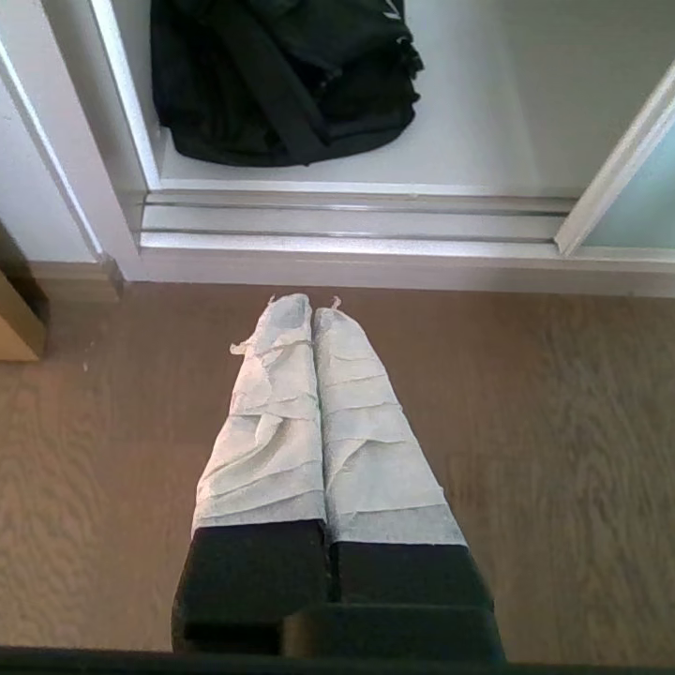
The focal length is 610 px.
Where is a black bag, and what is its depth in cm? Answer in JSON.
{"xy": [281, 73], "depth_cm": 70.2}
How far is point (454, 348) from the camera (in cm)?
77.7
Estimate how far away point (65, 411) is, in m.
0.757
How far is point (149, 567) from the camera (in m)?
0.678
